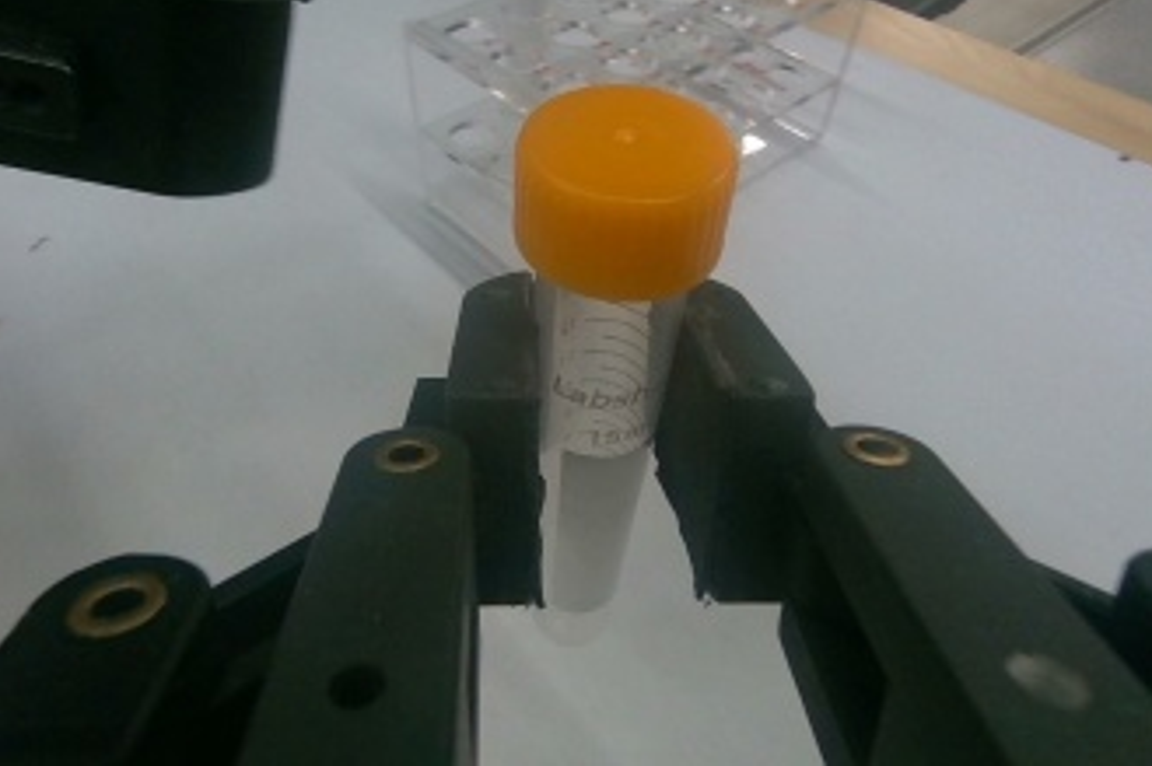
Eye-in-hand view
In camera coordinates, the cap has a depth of 3 in.
